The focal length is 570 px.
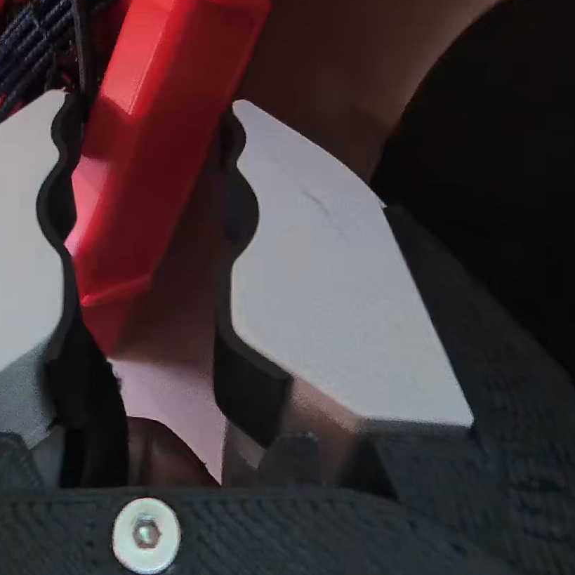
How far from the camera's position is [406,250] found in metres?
0.098

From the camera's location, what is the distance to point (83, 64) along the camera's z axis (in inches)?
4.94

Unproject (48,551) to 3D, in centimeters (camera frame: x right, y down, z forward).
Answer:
(-2.1, 2.2, 5.2)

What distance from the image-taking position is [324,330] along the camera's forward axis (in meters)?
0.082

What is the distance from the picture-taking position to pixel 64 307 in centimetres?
7.8

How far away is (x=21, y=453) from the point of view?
0.196ft

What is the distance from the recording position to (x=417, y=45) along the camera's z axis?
0.130m

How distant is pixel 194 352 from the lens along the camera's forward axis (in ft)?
0.585

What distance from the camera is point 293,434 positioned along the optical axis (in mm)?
65

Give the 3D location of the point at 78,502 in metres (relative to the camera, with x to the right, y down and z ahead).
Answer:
(-0.020, 0.020, 0.056)

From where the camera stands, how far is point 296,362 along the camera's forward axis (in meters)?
0.078
